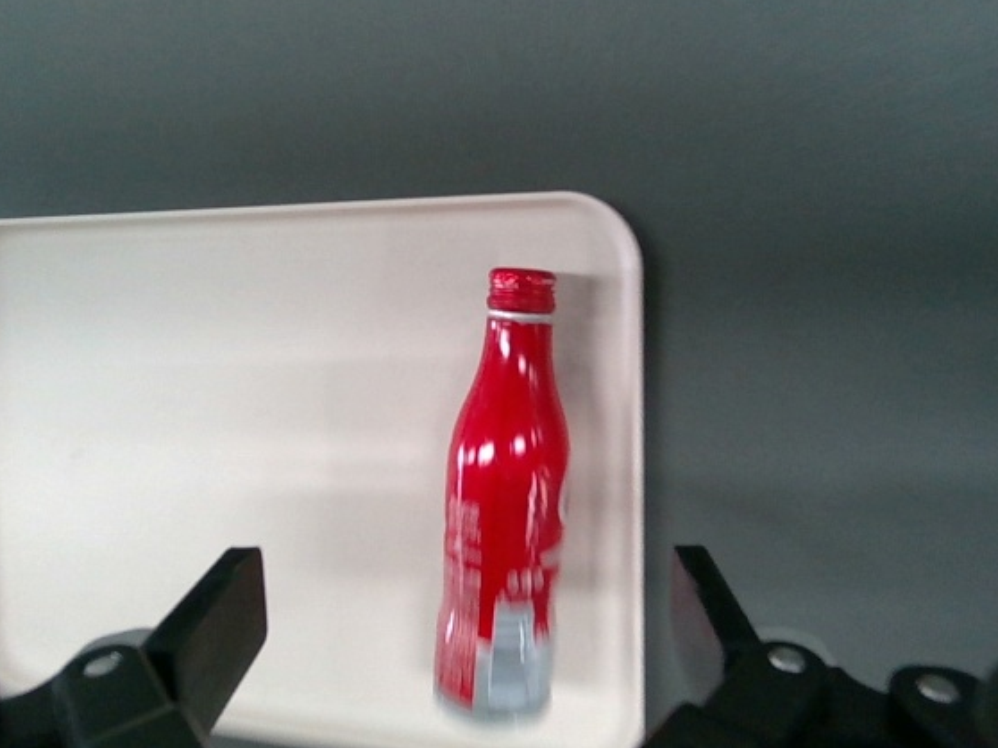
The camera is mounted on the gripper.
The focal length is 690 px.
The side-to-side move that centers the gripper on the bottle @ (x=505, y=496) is 1.0 cm to the right.
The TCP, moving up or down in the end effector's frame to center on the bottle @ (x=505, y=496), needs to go 3.2 cm down.
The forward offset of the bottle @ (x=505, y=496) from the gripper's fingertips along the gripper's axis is 12.1 cm.
